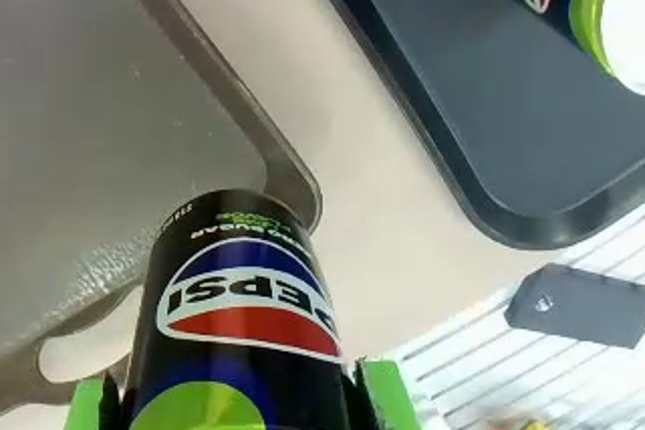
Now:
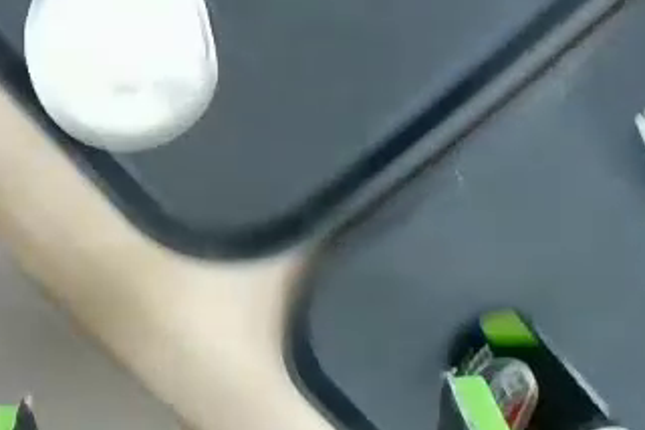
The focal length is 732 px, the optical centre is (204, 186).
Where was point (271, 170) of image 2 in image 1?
out of view
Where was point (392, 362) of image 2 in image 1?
out of view
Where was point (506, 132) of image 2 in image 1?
out of view
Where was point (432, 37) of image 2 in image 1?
out of view
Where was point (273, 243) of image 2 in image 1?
out of view
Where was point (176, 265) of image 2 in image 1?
out of view
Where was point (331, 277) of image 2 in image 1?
out of view
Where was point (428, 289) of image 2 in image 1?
out of view
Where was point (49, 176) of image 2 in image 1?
out of view
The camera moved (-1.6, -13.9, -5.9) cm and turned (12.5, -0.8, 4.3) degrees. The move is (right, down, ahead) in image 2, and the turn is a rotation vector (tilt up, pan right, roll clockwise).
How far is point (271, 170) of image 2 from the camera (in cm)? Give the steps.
In image 1: out of view, so can't triangulate
Depth by eye ≈ 32.1 cm
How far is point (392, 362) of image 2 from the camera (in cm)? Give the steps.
In image 1: out of view, so can't triangulate
Depth by eye ≈ 35.2 cm
